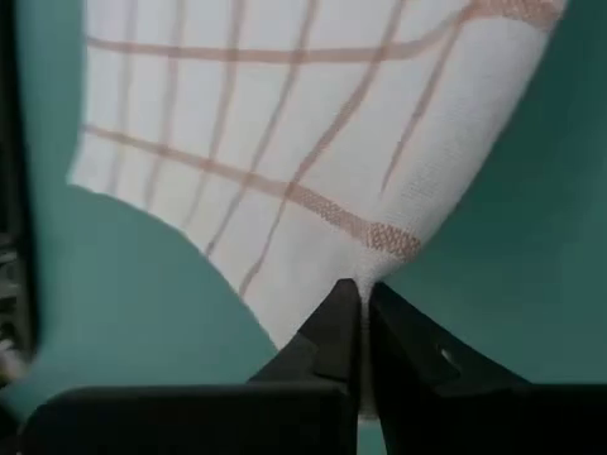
**What's the depth of point column 406, row 349 in this frame?
A: 115 mm
B: 24 mm
C: 68 mm
D: 40 mm**
C: 68 mm

**What's the depth of point column 397, row 309 in this frame?
A: 86 mm
B: 142 mm
C: 32 mm
D: 52 mm**
A: 86 mm

**What's the depth of point column 196, row 411 in this frame?
A: 36 mm
B: 112 mm
C: 77 mm
D: 52 mm**
A: 36 mm

**What's the depth of point column 331, row 324 in this frame?
A: 78 mm
B: 138 mm**
A: 78 mm

